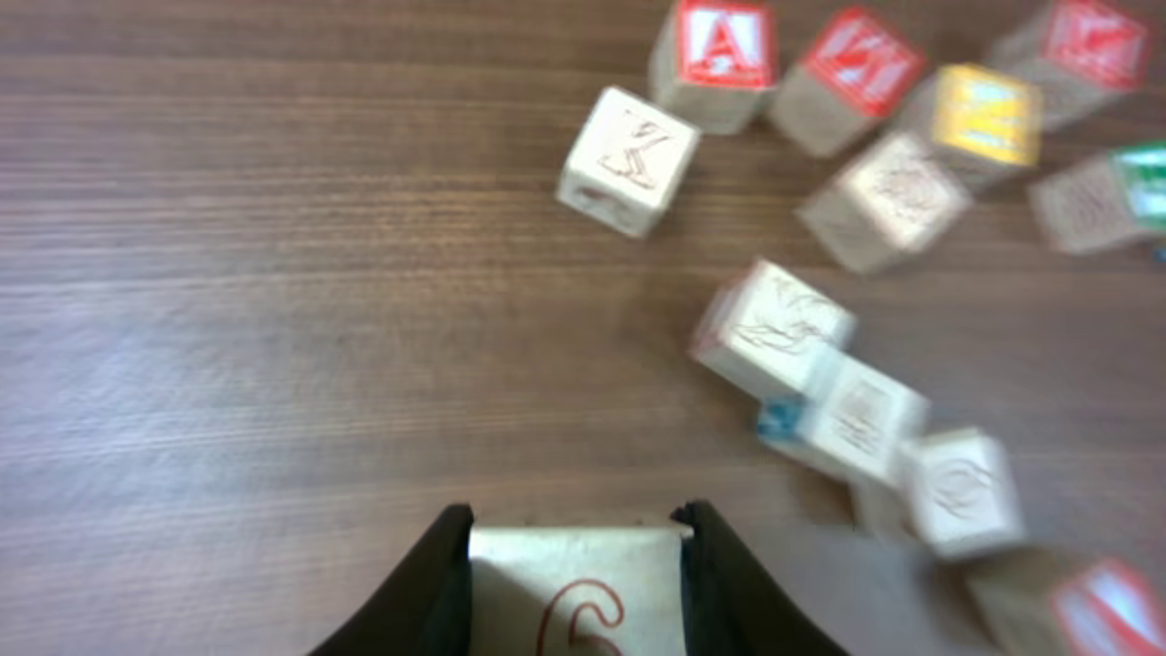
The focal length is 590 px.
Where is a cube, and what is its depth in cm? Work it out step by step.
Pixel: (633, 148)
Edge pixels: (599, 219), (655, 108)
Size in the image = √((655 - 599)² + (219 - 108)²) = 124 px
Physical size ≈ 3.7 cm
Depth = focal length · physical size / size in the image = 590 · 3.7 / 124 = 17.6 cm
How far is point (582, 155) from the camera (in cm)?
16.9
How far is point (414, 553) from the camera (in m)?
0.08
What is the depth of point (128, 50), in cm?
18.4
